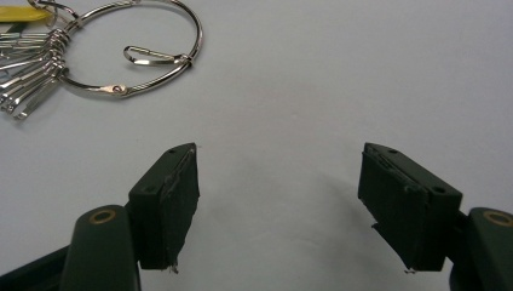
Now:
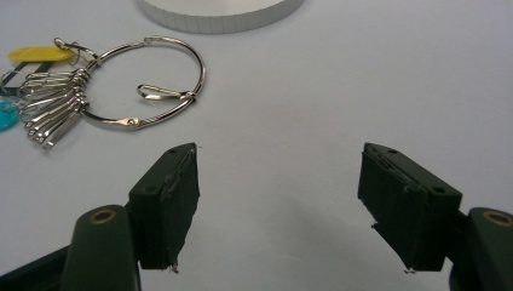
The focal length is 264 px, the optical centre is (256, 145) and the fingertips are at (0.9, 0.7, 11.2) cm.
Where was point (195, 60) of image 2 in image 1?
[191, 21]
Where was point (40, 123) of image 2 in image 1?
[10, 89]
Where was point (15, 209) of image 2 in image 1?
out of view
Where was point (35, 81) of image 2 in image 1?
[4, 43]
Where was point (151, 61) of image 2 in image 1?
[141, 22]
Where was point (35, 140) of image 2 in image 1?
[4, 109]
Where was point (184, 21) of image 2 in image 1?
out of view
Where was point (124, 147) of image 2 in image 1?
[109, 118]
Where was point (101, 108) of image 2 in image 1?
[82, 74]
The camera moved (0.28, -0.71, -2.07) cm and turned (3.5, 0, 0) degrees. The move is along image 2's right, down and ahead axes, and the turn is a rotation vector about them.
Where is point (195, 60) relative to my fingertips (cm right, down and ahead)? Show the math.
Same point in image 1: (191, 21)
Lens distortion: small
Without the rotation = (191, 21) rotated by (-3.5, 0, 0) degrees = (193, 40)
Shift in y = 40 - 60 = -20 px
Pixels from centre = 40 - 145 = -105 px
Depth = (focal length · move down - pixels from centre · move ahead) / shift = (264 · (-0.71) - (-105) · (-2.07)) / (-20) = (-187.44 - 217.35) / (-20) = -404.79 / (-20) = 20.2 cm
Right of the camera = (x - centre x) · depth / focal length = (195 - 256) · 20.2 / 264 = -4.7 cm
Down from the camera = (y - centre y) · depth / focal length = (60 - 145) · 20.2 / 264 = -6.5 cm
From the fingertips = (right, down, depth) - fingertips = (-4.7, -6.5, 20.2) - (0.9, 0.7, 11.2) = (-5.6, -7.2, 9.0) cm
If I closed now, would that point be between the fingertips? no
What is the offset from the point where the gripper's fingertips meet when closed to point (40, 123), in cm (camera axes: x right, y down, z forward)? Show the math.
Same point in image 1: (10, 89)
Lens distortion: small
Without the rotation = (10, 89) rotated by (-3.5, 0, 0) degrees = (13, 106)
Shift in x = 13 - 40 = -27 px
Pixels from centre = 13 - 256 = -243 px
Depth = (focal length · move right - pixels from centre · move ahead) / shift = (264 · 0.28 - (-243) · (-2.07)) / (-27) = (73.92 - 503.01) / (-27) = -429.09 / (-27) = 15.9 cm
Right of the camera = (x - centre x) · depth / focal length = (40 - 256) · 15.9 / 264 = -13.0 cm
Down from the camera = (y - centre y) · depth / focal length = (123 - 145) · 15.9 / 264 = -1.3 cm
From the fingertips = (right, down, depth) - fingertips = (-13.0, -1.3, 15.9) - (0.9, 0.7, 11.2) = (-13.9, -2.0, 4.7) cm
If I closed now, would that point be between the fingertips? no
